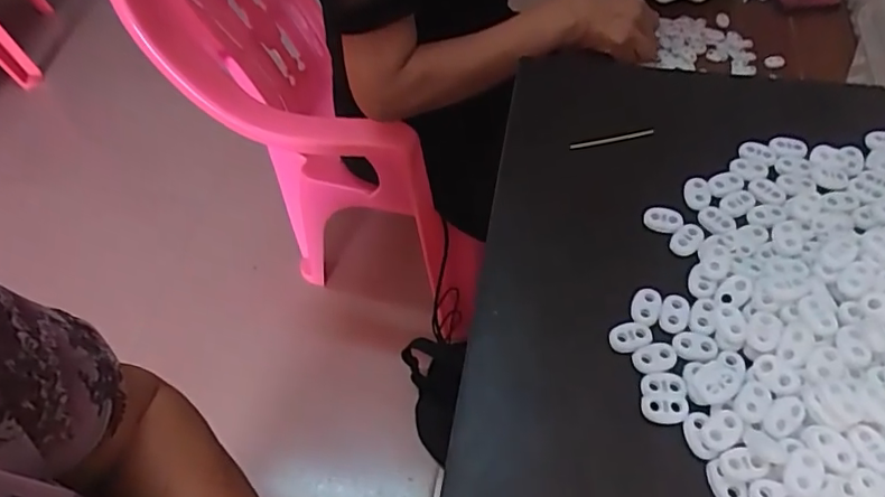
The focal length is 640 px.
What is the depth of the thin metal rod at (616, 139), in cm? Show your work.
Endpoints: (569, 148), (654, 131)
Real size ≈ 5.8 cm
Size in the image = √((654 - 569)² + (148 - 131)²) = 87 px
Distance = focal length · real size / size in the image = 640 · 5.8 / 87 = 42.7 cm
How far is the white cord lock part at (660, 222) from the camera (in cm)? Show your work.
Endpoints: (642, 216), (683, 224)
Real size ≈ 2.5 cm
Size in the image = √((683 - 642)² + (224 - 216)²) = 42 px
Distance = focal length · real size / size in the image = 640 · 2.5 / 42 = 38.1 cm
